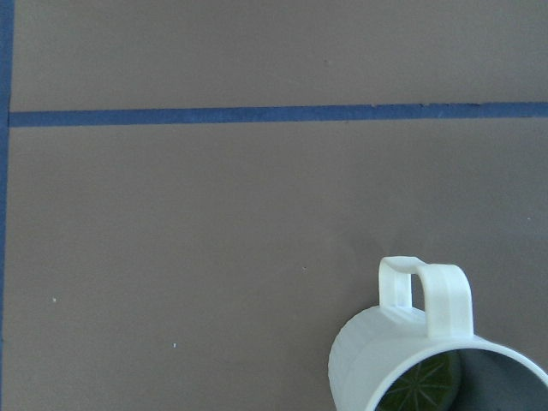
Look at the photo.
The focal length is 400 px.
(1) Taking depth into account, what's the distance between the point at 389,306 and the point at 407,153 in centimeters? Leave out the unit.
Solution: 9.5
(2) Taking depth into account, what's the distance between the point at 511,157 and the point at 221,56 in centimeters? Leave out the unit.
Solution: 19.5
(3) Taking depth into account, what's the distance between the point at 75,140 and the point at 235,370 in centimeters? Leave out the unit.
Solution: 17.5
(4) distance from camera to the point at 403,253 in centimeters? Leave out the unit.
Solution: 24.7
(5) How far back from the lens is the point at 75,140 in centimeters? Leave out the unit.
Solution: 25.2
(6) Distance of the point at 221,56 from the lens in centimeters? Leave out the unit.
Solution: 25.6
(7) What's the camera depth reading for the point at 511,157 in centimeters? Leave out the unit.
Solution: 25.0
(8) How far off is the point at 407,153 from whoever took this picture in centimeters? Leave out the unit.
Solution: 25.1
